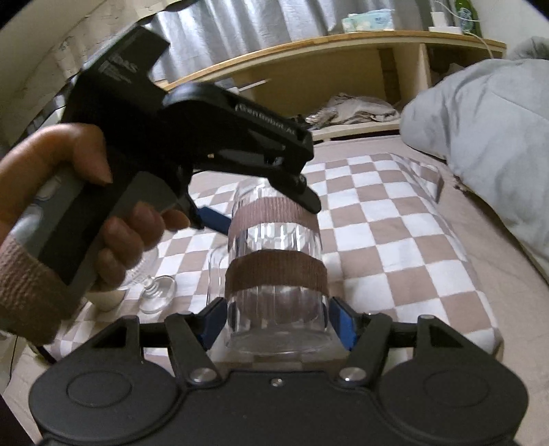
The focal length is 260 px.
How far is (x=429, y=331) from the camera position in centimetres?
7.4

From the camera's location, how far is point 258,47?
2.491 ft

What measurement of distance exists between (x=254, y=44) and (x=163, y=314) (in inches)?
37.44

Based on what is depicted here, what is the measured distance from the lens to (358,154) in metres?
0.562

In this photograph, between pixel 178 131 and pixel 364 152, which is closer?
pixel 178 131

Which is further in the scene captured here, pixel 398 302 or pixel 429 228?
pixel 429 228

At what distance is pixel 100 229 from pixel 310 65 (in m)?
0.910

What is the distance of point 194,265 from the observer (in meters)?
0.302

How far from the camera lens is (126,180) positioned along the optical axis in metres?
0.112

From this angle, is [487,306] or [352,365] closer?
[352,365]

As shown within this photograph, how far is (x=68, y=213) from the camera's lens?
8.6 cm

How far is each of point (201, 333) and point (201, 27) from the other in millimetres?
1098

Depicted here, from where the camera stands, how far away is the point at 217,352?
198mm

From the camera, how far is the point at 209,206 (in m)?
0.415

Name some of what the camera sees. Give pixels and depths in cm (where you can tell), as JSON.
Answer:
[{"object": "clear ribbed glass cup", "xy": [274, 270]}, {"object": "tissue box", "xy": [369, 19]}, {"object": "green bottle", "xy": [463, 13]}, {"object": "stemmed glass", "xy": [154, 288]}, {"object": "low wooden shelf", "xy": [343, 65], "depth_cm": 73.9}, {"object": "grey duvet", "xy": [487, 137], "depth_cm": 27.9}]

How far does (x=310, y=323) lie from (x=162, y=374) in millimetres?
78

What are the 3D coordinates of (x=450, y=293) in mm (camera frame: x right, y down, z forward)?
(141, 46, 174)

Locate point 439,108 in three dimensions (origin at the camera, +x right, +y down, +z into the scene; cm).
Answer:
(33.0, -26.7, 40.3)
